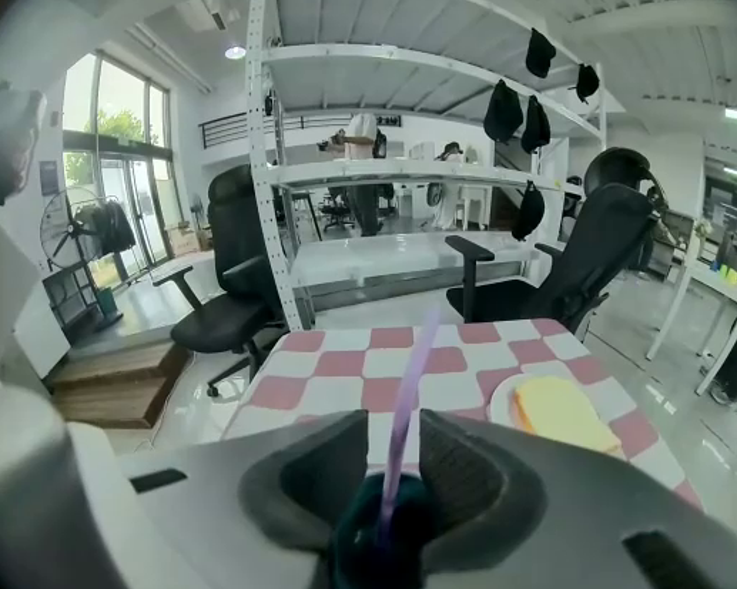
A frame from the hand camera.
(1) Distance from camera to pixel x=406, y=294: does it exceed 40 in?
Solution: Yes
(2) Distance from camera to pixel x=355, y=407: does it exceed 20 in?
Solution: No
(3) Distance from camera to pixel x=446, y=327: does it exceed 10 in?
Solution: Yes
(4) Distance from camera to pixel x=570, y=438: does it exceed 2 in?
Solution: Yes
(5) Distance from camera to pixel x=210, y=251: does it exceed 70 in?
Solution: Yes
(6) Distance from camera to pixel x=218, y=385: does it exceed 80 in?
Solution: No
